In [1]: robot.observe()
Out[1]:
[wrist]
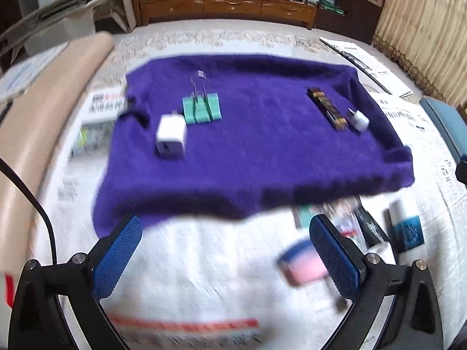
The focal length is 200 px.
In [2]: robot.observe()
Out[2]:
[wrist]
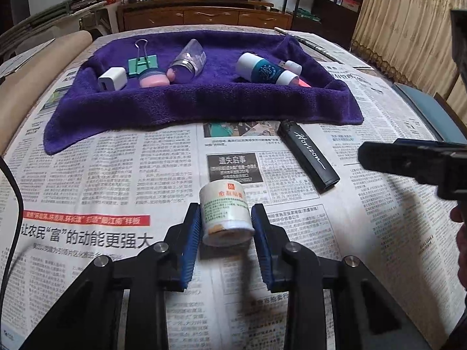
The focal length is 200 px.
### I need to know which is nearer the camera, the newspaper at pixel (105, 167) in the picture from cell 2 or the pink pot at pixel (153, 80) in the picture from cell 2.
newspaper

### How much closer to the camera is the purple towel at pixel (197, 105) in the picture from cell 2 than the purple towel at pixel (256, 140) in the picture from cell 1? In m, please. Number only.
0.033

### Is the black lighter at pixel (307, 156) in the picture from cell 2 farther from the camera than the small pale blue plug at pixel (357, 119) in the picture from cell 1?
no

